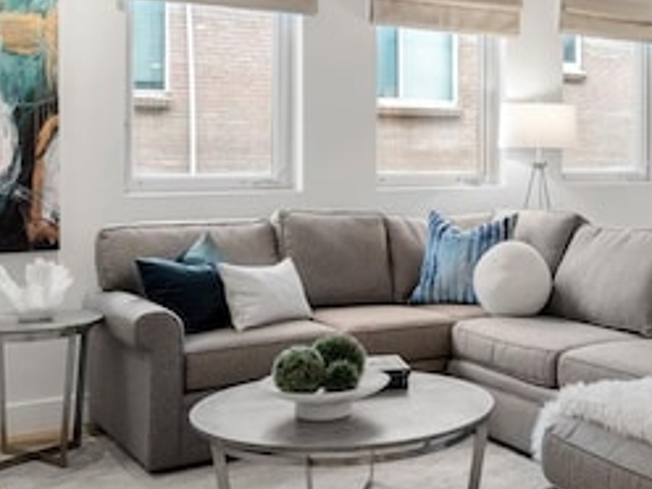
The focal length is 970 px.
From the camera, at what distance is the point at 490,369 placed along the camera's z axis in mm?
4129

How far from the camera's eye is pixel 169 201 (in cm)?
497

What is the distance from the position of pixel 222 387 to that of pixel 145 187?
4.70ft

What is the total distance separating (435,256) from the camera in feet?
16.0

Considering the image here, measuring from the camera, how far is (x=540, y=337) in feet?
13.0

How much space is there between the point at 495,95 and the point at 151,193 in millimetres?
2185

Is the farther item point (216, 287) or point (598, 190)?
point (598, 190)

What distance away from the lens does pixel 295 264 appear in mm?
4746

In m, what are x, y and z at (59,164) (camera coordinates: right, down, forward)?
(-1.17, -0.38, 4.66)

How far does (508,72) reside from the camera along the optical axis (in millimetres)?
5836

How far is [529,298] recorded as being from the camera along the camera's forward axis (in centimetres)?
442

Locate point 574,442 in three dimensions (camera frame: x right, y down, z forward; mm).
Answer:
(637, 512, 2466)

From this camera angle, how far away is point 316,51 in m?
5.24

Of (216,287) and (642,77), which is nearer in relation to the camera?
(216,287)

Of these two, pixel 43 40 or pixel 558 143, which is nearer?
pixel 43 40

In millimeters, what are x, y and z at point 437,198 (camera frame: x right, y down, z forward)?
(654, -268, 5645)

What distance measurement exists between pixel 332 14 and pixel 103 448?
96.3 inches

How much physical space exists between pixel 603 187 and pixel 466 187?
43.1 inches

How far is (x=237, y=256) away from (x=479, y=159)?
6.22 feet

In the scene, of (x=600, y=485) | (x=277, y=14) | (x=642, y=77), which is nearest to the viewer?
(x=600, y=485)

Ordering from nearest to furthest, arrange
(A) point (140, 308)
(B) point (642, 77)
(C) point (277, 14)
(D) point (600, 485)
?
(D) point (600, 485), (A) point (140, 308), (C) point (277, 14), (B) point (642, 77)

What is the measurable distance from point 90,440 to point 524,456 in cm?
186

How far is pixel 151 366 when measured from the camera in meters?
3.87
